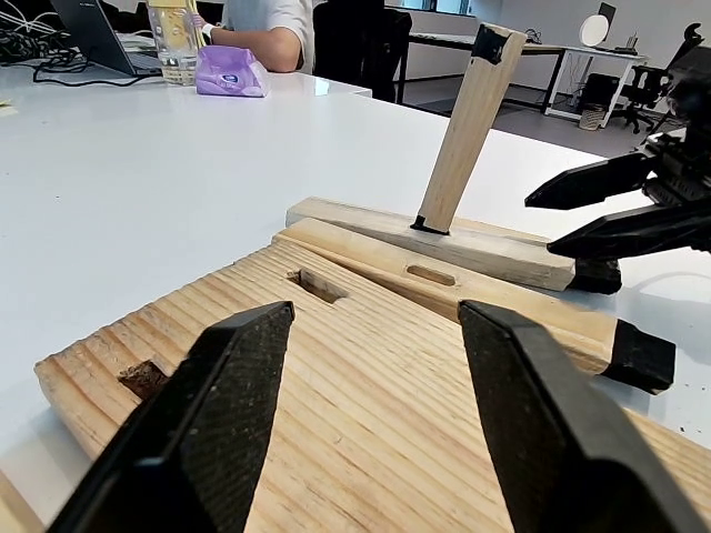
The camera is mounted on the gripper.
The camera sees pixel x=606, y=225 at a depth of 20 cm.
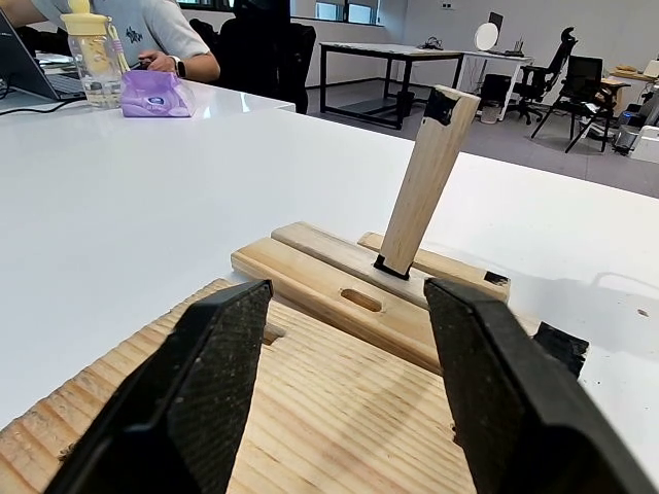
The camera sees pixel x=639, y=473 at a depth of 4 cm.
